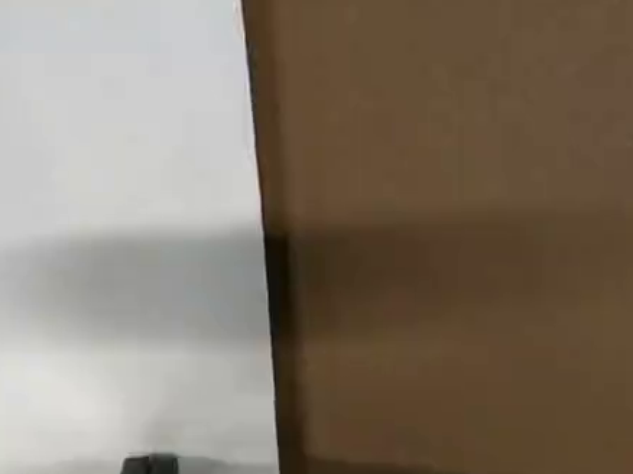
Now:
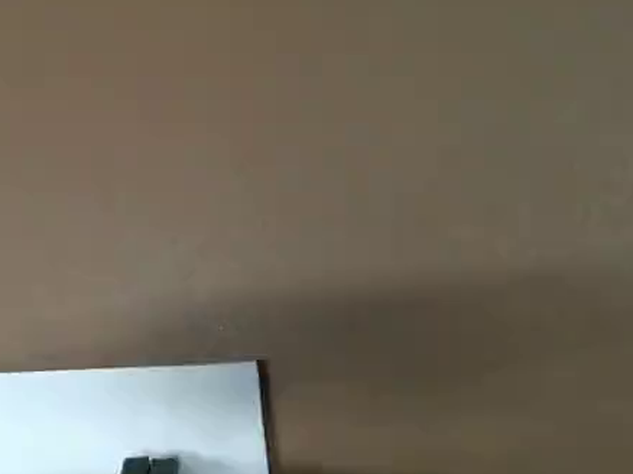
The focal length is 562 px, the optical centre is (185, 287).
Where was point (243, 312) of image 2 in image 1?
out of view
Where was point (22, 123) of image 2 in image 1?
out of view
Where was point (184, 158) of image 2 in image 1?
out of view
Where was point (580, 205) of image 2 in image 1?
out of view
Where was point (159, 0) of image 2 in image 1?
out of view
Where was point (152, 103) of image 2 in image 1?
out of view
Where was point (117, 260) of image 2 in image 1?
out of view
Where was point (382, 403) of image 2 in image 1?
out of view
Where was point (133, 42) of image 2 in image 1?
out of view
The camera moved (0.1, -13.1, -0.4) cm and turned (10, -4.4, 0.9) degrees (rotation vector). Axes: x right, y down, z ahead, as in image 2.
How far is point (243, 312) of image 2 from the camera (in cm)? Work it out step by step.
Match in image 1: out of view, so can't triangulate
Depth: about 15.8 cm
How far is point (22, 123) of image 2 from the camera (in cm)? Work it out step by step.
Match in image 1: out of view, so can't triangulate
Depth: about 20.9 cm
